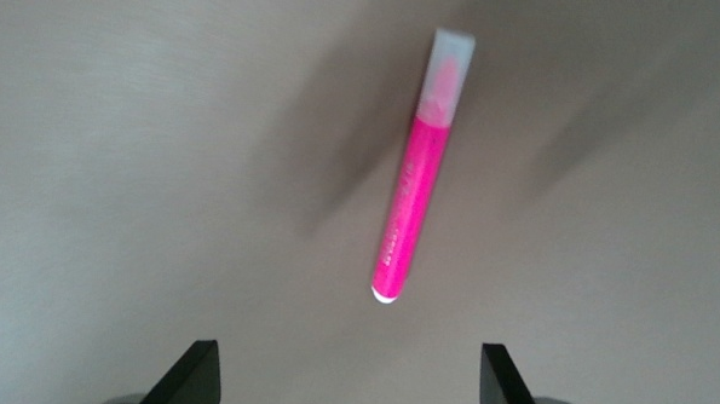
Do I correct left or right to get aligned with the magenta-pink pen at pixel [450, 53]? That's right.
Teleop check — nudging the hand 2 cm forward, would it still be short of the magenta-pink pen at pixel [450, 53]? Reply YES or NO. YES
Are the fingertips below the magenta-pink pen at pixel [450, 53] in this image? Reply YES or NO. YES.
